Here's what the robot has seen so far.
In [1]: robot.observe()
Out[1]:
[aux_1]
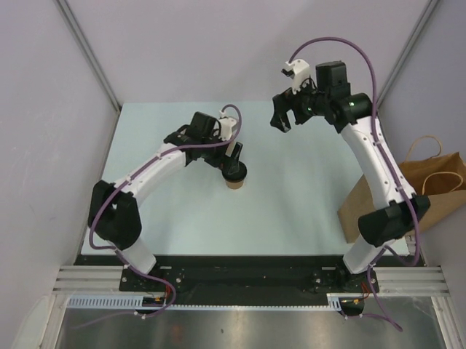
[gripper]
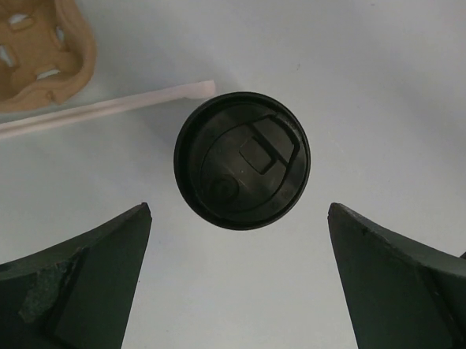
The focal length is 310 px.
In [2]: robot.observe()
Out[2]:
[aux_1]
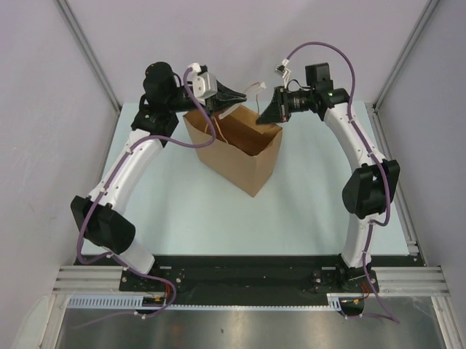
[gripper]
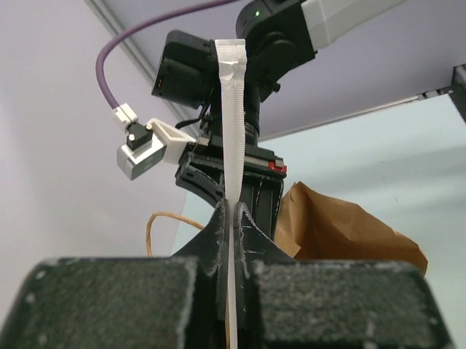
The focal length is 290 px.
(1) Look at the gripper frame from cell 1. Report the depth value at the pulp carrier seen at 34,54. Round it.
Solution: 25 cm
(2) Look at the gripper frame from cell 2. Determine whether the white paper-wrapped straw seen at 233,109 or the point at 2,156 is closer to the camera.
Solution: The white paper-wrapped straw seen at 233,109
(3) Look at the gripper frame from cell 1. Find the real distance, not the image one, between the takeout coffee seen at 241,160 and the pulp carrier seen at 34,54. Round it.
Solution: 20 cm
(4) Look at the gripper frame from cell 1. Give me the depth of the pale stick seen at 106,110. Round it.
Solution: 26 cm
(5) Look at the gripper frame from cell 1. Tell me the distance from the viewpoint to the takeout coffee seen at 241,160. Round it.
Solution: 18 cm
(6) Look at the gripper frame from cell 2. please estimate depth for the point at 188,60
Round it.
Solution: 28 cm
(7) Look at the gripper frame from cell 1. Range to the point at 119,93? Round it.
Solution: 27 cm
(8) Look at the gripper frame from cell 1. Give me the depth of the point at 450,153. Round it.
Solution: 32 cm
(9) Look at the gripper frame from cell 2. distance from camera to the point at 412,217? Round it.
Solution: 52 cm
